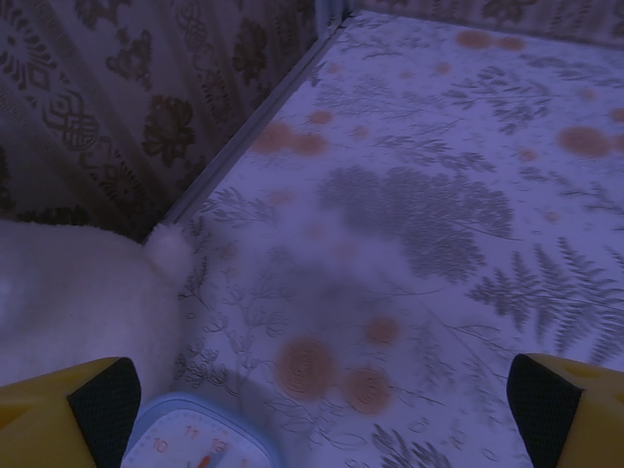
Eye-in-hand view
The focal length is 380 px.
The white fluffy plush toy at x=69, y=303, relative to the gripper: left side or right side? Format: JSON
{"result": "left"}
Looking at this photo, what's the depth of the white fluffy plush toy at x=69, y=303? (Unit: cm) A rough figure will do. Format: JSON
{"result_cm": 17}
